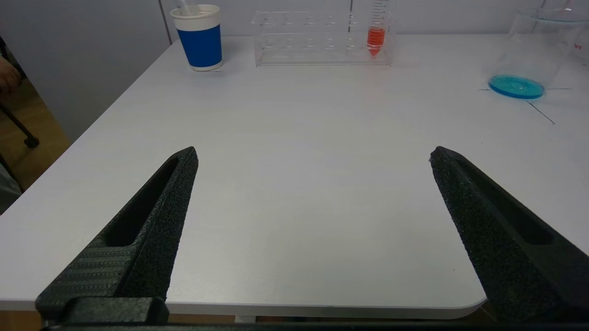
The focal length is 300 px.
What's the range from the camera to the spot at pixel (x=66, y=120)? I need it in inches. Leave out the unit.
35.5
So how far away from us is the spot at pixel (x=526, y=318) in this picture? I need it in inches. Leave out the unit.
2.7
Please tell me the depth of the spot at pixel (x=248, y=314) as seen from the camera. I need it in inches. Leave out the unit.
8.4
